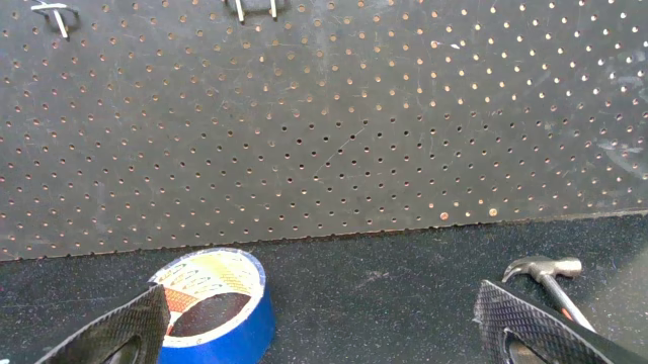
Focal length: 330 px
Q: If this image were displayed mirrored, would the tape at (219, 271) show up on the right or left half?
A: Right.
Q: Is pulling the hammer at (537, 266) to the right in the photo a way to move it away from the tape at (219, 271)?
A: Yes.
